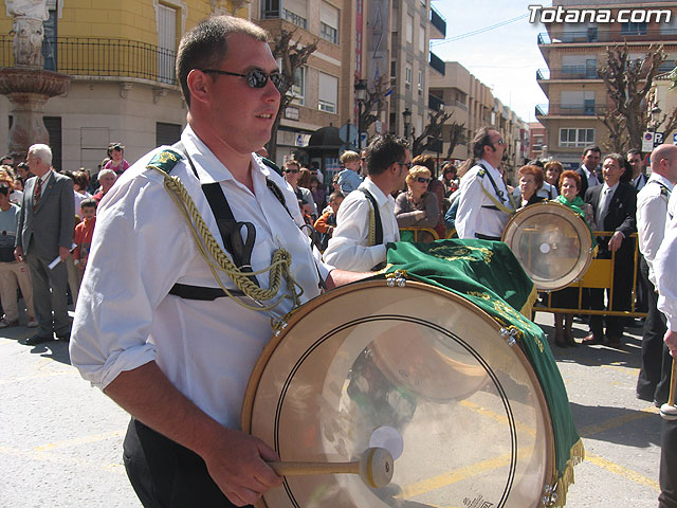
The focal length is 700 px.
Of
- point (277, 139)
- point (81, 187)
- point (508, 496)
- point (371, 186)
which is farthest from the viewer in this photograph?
point (277, 139)

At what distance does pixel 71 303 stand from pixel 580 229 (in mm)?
6403

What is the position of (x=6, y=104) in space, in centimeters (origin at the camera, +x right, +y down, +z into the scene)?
(-915, -413, 1925)

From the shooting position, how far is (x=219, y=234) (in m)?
1.69

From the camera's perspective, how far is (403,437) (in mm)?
1666

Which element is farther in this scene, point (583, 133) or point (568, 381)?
point (583, 133)

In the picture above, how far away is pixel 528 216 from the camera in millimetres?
6082

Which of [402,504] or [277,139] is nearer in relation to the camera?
[402,504]

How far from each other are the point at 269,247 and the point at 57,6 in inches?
839

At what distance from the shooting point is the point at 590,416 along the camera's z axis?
5301 mm

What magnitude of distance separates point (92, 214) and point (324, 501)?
23.4 ft

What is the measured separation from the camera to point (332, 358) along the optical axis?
173cm

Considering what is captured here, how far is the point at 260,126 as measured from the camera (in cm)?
181

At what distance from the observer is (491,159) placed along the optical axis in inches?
250

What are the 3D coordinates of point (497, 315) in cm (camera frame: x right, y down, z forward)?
(34, 13, 150)

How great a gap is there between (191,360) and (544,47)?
5884cm

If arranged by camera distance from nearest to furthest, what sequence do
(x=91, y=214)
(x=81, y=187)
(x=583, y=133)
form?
(x=91, y=214) → (x=81, y=187) → (x=583, y=133)

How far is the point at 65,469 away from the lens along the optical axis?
4.16 meters

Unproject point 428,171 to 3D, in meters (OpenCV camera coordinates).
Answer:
(0.97, -0.88, 7.49)

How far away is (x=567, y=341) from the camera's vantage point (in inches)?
298

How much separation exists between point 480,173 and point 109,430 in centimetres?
374

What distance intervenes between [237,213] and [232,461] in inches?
24.1

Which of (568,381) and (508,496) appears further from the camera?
(568,381)
